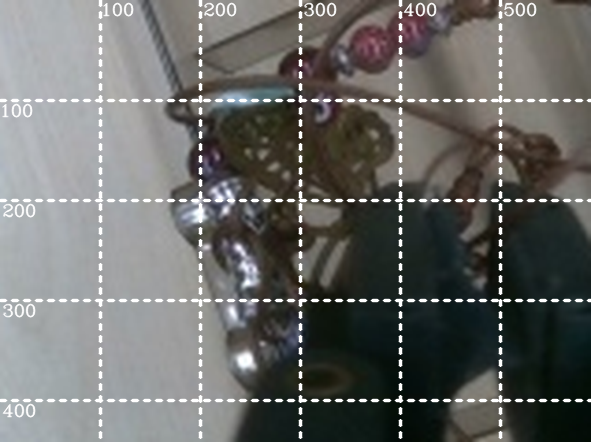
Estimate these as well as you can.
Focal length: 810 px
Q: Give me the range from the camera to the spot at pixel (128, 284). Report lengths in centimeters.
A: Roughly 21.4 cm.
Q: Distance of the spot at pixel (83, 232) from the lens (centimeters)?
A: Roughly 21.5 cm.
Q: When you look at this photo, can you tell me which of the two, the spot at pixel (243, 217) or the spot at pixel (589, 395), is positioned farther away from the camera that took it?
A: The spot at pixel (243, 217).
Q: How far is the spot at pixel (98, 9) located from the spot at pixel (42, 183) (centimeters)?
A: Roughly 4.7 cm.
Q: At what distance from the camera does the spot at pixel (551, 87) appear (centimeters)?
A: Roughly 19.7 cm.
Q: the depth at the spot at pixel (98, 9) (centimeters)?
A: Roughly 21.3 cm.
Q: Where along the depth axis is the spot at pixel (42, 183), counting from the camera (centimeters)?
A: Roughly 21.6 cm.
